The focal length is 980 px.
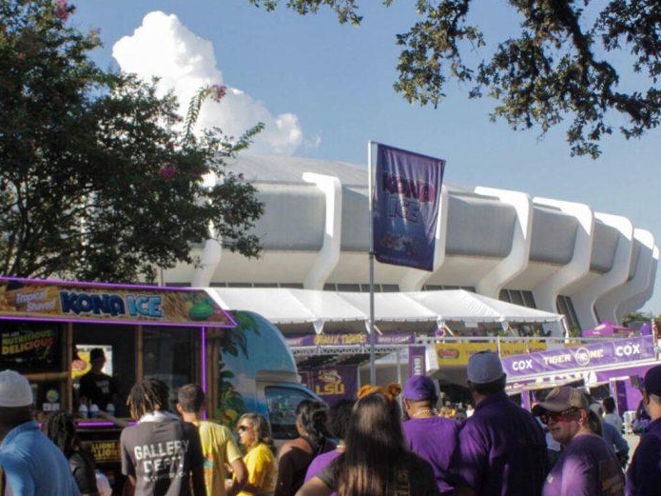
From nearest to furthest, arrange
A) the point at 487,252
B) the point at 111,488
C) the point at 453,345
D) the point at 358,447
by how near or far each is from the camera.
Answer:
the point at 358,447, the point at 111,488, the point at 453,345, the point at 487,252

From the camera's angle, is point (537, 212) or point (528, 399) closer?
point (528, 399)

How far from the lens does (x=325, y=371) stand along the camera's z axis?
28.4 meters

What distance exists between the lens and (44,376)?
9839 millimetres

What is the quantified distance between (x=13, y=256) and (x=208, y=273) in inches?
1055

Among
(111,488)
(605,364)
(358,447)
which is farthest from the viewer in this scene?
(605,364)

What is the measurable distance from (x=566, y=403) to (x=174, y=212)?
1252 centimetres

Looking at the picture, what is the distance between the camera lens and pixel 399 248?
1636 centimetres

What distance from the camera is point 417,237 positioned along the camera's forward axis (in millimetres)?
16699

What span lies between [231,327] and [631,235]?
191 ft

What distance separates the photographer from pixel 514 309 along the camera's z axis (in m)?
45.0

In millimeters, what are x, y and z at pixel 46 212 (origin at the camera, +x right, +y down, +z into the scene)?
(-4924, -609, 16840)

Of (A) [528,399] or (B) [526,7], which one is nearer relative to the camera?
(B) [526,7]

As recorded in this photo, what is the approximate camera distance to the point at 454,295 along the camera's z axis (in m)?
46.6

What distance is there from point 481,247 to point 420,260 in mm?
38938

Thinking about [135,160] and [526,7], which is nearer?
[526,7]

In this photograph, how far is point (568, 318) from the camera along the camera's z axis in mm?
65001

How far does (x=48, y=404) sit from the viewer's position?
9.94 meters

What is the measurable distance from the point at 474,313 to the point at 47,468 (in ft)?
131

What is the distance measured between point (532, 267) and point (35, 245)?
4534 cm

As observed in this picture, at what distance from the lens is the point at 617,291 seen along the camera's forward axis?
69.1 m

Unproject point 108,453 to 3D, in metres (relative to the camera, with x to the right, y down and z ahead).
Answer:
(-2.26, 2.09, 9.88)

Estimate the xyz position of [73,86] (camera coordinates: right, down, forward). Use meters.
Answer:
(-4.24, -2.67, 16.09)
